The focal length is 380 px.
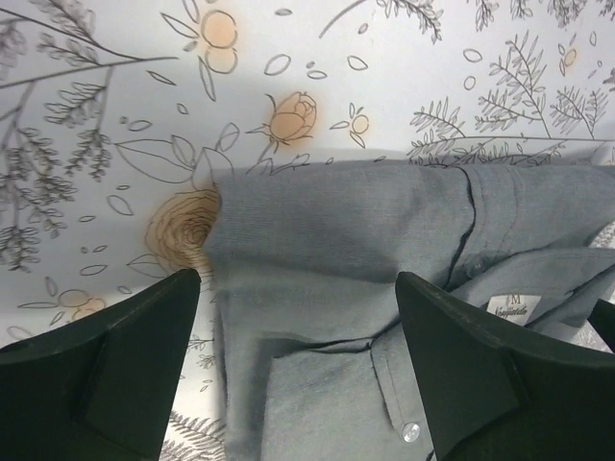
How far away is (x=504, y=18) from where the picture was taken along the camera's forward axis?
15.2cm

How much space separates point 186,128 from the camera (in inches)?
4.84

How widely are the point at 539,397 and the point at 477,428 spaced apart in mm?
27

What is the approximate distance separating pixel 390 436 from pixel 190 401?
118 millimetres

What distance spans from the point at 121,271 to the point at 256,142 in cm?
6.9

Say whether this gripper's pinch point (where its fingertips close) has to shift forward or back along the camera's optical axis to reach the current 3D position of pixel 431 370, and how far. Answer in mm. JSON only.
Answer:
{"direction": "back", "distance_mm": 37}

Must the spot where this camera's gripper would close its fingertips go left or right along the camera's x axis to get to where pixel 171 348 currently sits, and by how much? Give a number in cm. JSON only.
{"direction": "left", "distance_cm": 4.0}

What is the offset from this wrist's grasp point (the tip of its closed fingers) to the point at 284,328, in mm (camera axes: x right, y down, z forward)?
(-5, 23, 15)

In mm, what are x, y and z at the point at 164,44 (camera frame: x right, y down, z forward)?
(-39, -55, 108)

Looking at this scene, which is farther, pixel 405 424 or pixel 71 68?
pixel 405 424

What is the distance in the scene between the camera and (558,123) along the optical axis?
0.665ft

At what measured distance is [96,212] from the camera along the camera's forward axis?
0.125m

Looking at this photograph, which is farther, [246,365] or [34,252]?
[246,365]

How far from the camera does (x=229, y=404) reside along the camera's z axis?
18.6cm

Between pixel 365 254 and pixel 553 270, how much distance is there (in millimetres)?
115

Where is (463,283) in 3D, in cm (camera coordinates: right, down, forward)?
(7.8, 2.4, 17.9)

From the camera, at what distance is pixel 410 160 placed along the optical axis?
0.564 feet

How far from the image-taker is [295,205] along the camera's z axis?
139 mm

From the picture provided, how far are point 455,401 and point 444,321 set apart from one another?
0.020 metres

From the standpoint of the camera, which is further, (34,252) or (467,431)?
(34,252)

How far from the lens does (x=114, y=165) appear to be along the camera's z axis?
12.0 centimetres

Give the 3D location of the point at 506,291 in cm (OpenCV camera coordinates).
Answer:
(10.8, 3.0, 19.5)

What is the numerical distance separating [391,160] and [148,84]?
4.06 inches

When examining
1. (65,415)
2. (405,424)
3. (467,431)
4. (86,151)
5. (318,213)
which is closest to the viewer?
(65,415)

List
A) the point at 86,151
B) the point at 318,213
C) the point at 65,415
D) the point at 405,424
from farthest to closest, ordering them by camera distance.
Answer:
the point at 405,424
the point at 318,213
the point at 86,151
the point at 65,415

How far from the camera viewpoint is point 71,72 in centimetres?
10.2

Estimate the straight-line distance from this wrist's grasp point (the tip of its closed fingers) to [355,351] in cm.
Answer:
5.1
